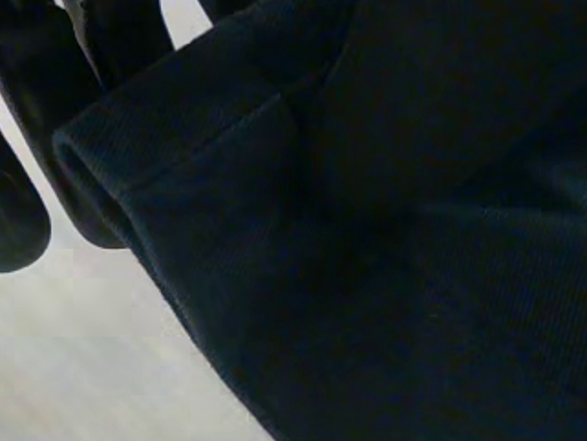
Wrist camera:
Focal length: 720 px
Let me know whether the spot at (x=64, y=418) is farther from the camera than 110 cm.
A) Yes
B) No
B

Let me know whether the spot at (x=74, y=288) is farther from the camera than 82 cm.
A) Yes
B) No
B

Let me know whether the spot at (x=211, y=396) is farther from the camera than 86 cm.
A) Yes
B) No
B

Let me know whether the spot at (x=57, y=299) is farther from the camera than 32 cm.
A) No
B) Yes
B

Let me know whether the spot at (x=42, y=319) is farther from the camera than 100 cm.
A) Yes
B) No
B

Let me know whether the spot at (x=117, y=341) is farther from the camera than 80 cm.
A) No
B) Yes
A

